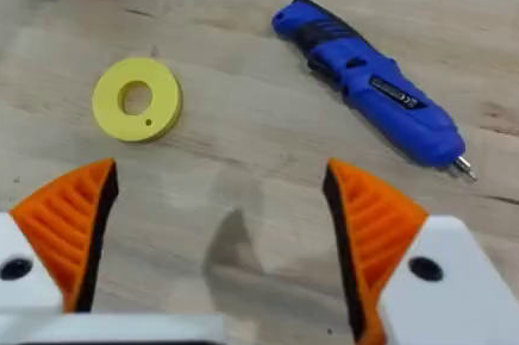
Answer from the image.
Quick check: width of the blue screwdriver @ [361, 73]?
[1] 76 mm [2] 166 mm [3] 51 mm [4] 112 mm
3
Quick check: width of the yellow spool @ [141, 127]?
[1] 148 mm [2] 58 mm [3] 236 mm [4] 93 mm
4
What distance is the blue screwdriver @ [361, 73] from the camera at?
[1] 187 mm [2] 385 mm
2
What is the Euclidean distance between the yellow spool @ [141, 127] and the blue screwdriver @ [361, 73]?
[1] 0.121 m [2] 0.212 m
2
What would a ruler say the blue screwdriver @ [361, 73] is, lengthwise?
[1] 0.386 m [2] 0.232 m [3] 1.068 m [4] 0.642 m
2
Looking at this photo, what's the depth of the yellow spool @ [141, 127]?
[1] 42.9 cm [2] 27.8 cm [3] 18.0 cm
1
